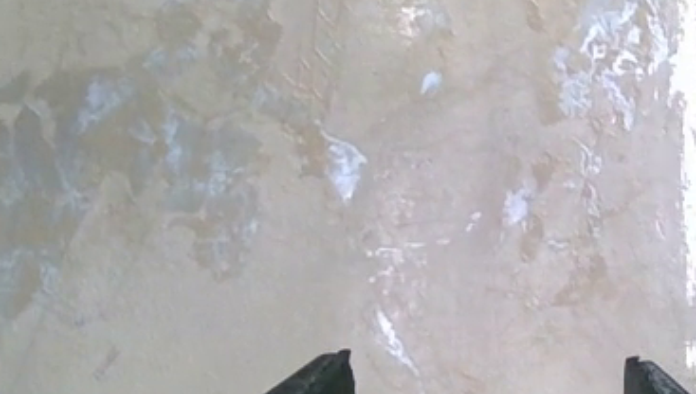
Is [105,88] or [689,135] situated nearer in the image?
[689,135]

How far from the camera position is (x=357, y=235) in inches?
12.69

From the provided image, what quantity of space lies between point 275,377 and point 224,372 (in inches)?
0.77

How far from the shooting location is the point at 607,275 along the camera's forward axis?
299mm

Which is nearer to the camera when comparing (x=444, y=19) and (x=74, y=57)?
(x=444, y=19)

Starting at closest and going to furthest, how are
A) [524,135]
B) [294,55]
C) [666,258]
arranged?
1. [666,258]
2. [524,135]
3. [294,55]

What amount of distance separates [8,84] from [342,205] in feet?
0.470

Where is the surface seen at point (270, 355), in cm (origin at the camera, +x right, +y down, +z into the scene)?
(-2.8, 6.0, 32.1)

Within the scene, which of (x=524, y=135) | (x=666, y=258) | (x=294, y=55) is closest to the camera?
(x=666, y=258)

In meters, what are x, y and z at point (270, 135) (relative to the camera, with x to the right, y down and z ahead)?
(-0.029, -0.024, 0.337)

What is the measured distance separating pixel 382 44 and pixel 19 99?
0.476 feet

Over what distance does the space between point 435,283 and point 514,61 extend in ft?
0.308

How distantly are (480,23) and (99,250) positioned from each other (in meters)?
0.173

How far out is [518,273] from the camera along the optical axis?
307 mm

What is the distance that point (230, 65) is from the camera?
13.60 inches

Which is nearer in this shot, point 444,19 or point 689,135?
point 689,135

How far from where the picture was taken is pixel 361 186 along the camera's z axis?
326 millimetres

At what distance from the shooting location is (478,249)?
312mm

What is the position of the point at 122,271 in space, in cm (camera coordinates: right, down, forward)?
(-8.4, 2.9, 33.8)

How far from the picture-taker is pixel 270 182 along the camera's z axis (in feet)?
1.093

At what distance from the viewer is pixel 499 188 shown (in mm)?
314

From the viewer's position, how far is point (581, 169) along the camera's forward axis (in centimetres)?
30.9

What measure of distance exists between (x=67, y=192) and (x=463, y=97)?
15.9 cm
